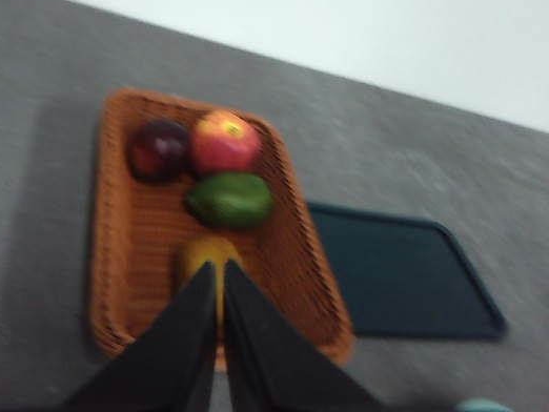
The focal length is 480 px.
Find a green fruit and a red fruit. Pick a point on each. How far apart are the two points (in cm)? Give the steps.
Green fruit: pixel (229, 199), depth ≈ 43.5 cm
Red fruit: pixel (160, 146), depth ≈ 44.4 cm
Offset across the image ≈ 8.1 cm
Depth offset = 44.4 - 43.5 = 0.9 cm
Total distance = √(offset across the image² + depth offset²) = √(8.1² + 0.9²) = 8.1 cm
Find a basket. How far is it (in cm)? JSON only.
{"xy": [143, 222], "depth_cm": 43.7}
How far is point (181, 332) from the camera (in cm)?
8.7
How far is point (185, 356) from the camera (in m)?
0.080
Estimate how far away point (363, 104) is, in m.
0.828
